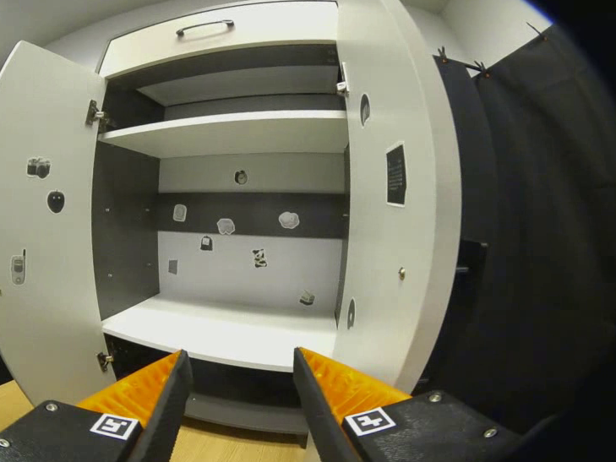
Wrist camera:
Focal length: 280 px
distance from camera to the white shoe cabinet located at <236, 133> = 219 millimetres.
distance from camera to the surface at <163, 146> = 247 millimetres.
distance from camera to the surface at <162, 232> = 313 millimetres.
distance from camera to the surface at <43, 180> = 140 millimetres.
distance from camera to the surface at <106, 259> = 228 millimetres.
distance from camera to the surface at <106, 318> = 226 millimetres.
